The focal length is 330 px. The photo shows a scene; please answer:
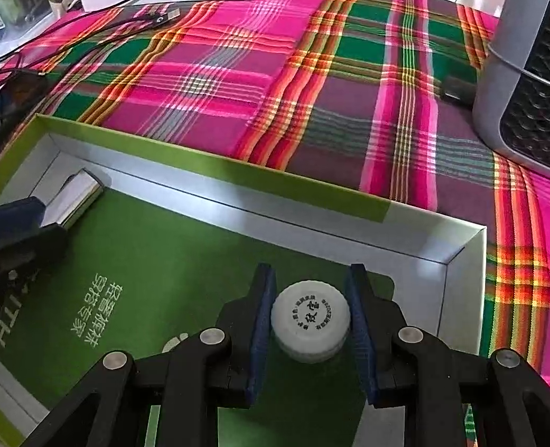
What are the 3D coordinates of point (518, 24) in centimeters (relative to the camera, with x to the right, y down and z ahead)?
(10.8, -8.8, 9.4)

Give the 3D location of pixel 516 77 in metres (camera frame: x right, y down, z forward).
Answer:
(0.112, -0.066, 0.110)

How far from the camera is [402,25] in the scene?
23.6cm

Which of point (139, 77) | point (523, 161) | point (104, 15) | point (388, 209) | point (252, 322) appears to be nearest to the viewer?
point (252, 322)

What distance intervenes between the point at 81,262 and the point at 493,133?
0.224 meters

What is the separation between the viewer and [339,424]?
0.337ft

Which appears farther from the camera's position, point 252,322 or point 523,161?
point 523,161

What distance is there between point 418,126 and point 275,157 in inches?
3.38

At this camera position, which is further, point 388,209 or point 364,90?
point 364,90

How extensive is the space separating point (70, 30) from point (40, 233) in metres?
0.324

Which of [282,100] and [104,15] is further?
[104,15]

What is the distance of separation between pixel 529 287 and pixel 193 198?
16.7cm

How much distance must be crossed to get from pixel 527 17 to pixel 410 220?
109 millimetres

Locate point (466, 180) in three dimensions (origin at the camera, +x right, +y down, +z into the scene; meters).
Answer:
(0.101, -0.021, 0.150)

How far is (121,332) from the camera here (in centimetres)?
12.4

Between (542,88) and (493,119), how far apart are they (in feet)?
0.112

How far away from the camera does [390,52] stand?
0.697 ft

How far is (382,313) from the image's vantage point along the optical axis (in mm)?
87

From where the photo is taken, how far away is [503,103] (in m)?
0.124

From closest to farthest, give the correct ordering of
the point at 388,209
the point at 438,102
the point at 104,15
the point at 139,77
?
the point at 388,209 < the point at 438,102 < the point at 139,77 < the point at 104,15

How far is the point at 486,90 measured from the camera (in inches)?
5.26

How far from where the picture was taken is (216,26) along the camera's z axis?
23.9 centimetres

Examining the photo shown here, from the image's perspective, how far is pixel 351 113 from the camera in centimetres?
17.8
